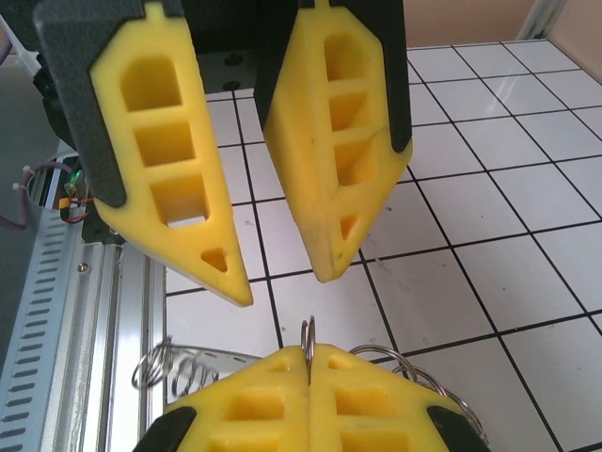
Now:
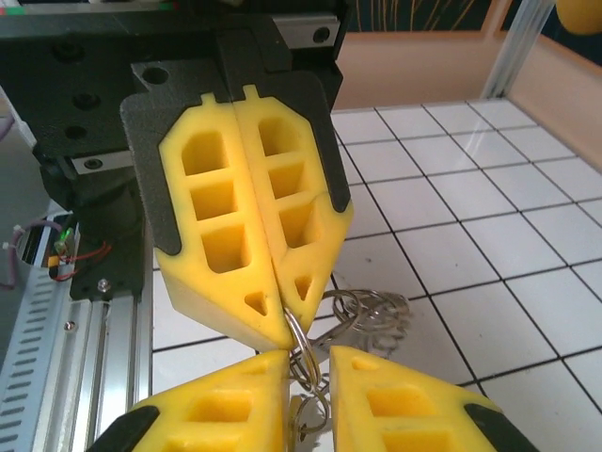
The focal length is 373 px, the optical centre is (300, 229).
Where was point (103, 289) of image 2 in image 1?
[115, 232]
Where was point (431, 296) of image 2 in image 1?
[453, 247]
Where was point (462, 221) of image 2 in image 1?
[490, 171]
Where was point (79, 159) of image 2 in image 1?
moved
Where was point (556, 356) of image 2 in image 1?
[583, 312]
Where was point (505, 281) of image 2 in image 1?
[533, 234]
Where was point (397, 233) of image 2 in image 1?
[420, 181]
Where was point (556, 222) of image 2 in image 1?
[592, 174]
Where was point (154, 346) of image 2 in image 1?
[168, 289]
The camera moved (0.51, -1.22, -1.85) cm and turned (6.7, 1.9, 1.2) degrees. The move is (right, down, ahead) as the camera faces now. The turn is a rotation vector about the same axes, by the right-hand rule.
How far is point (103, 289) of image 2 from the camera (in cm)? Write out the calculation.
Match in image 1: (115, 232)
Lens distortion: small
Without the rotation = (115, 232) rotated by (-6.7, -1.9, -1.2) degrees = (98, 280)
Shift in y = 280 - 289 = -9 px, too small to triangulate
Depth by eye ≈ 38.7 cm
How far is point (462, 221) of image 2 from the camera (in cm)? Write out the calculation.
Match in image 1: (490, 171)
Lens distortion: small
Without the rotation = (490, 171) rotated by (-6.7, -1.9, -1.2) degrees = (472, 212)
Shift in x = 472 - 462 = 10 px
Pixels from centre = 472 - 300 = 172 px
Depth = (focal length × move right - pixels from centre × move ahead) / shift = (373 × 0.51 - 172 × (-1.85)) / 10 = (190.23 - (-318.2)) / 10 = 508.43 / 10 = 50.8 cm
